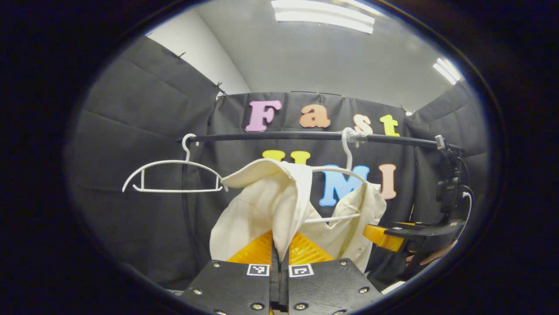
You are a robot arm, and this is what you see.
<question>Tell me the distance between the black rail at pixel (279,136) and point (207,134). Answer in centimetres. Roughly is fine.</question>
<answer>105</answer>
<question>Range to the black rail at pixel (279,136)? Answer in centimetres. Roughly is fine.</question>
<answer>32</answer>
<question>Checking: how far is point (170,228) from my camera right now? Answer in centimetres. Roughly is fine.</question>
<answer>61</answer>
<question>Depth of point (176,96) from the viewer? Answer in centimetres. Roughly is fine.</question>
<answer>77</answer>
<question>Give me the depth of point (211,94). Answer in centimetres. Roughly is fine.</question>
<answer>117</answer>
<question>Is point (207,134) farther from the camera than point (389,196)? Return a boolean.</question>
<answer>true</answer>
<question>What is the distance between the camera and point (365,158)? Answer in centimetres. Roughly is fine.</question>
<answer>87</answer>
